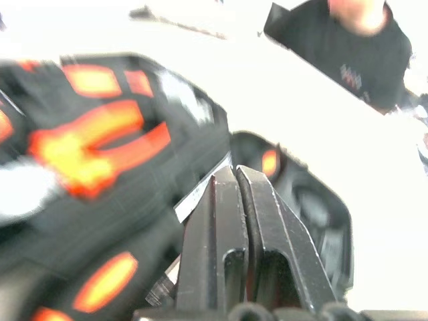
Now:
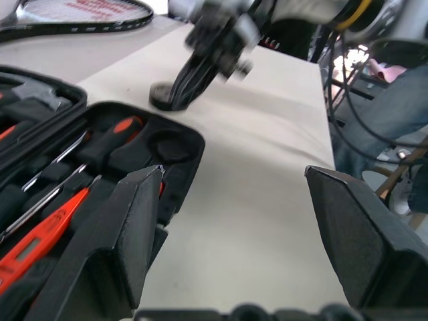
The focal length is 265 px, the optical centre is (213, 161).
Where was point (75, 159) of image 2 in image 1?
hidden
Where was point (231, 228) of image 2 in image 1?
out of view
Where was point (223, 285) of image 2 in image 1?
out of view
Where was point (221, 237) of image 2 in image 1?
out of view
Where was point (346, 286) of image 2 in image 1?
on the gripper
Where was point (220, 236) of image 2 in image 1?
out of view
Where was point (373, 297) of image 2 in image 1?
on the gripper
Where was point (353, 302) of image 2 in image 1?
on the gripper
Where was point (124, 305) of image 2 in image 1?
on the gripper
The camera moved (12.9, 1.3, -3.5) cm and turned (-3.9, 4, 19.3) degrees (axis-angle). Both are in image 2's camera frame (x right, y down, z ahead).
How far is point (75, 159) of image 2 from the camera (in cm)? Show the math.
In image 1: hidden, so can't triangulate
Estimated depth ≈ 23.4 cm
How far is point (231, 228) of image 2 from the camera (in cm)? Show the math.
In image 1: out of view, so can't triangulate
Estimated depth ≈ 23.4 cm
